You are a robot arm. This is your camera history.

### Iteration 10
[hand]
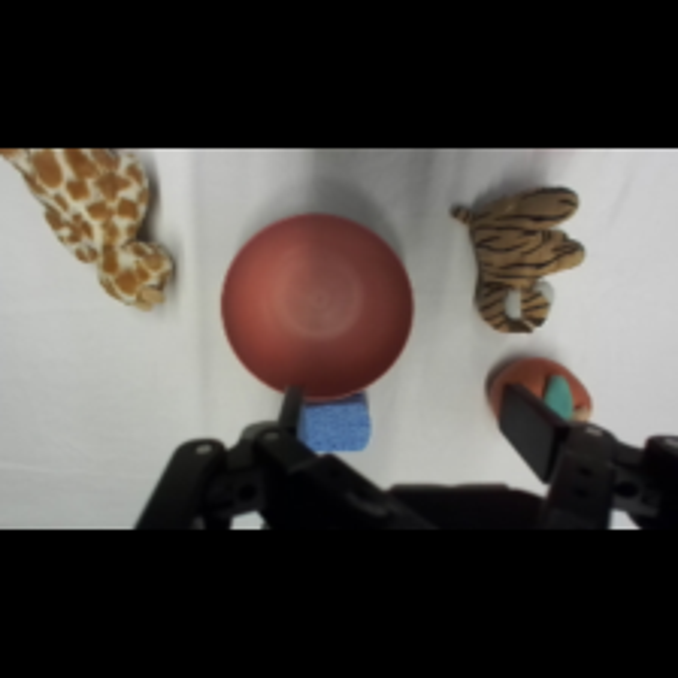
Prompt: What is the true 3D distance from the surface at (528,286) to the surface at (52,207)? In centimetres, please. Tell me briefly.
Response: Close to 42.2 cm.


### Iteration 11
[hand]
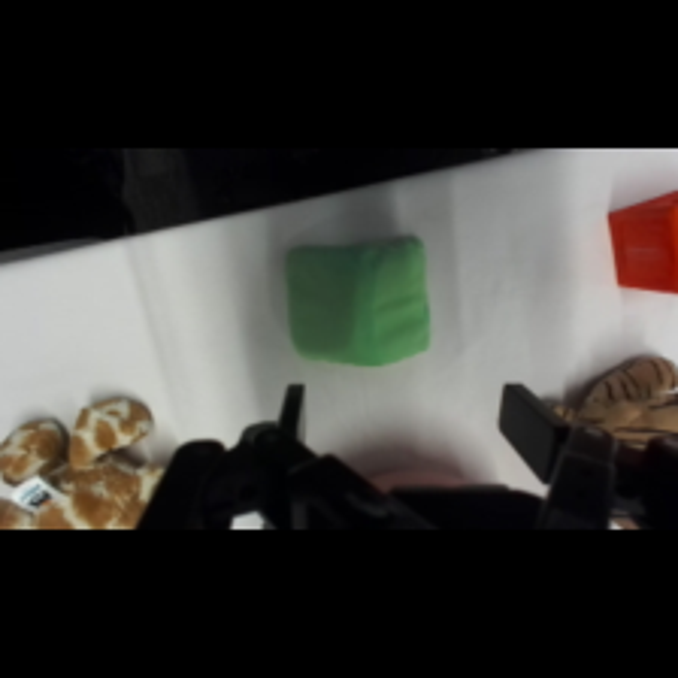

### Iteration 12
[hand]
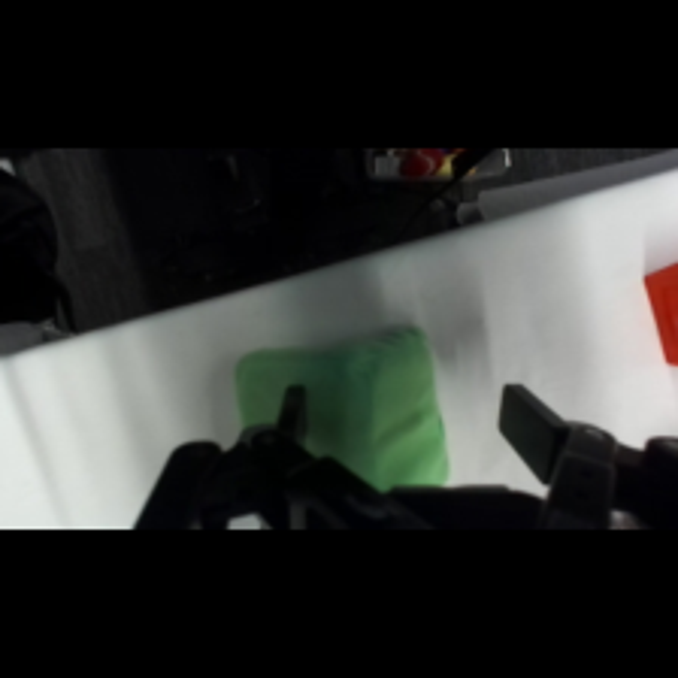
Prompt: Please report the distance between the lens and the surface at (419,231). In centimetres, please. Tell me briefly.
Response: 107.3 cm.


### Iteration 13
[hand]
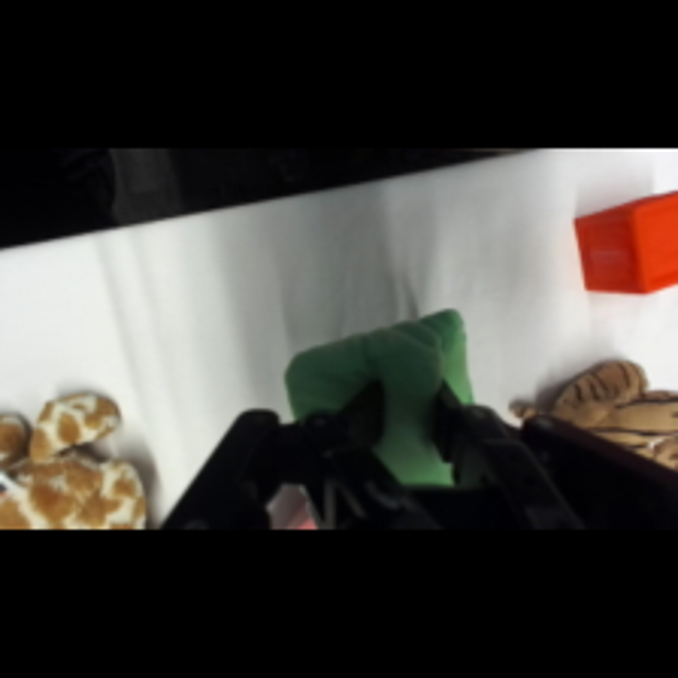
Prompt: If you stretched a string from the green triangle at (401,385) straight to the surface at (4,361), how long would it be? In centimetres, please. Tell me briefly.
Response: Estimated: 28.7 cm.

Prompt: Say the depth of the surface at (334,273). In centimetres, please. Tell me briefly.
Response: Its depth is about 26.5 cm.

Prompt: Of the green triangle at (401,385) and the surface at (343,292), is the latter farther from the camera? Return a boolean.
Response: true

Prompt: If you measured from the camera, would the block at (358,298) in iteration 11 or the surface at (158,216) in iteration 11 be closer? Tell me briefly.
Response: The block at (358,298) in iteration 11, by the look of it.

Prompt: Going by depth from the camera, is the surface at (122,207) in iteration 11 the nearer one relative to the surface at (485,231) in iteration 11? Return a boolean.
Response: false

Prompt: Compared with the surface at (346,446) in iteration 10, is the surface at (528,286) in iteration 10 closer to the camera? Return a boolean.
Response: true

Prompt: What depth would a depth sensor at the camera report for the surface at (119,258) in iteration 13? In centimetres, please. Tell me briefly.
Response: Approximately 25.3 cm.

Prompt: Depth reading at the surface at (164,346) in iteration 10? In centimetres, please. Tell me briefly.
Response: That's 39.9 cm.

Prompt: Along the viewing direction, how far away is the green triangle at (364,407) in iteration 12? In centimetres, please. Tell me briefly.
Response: 15.2 cm.

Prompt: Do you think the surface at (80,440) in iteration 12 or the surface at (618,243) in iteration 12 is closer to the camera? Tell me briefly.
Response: Closer: the surface at (80,440) in iteration 12

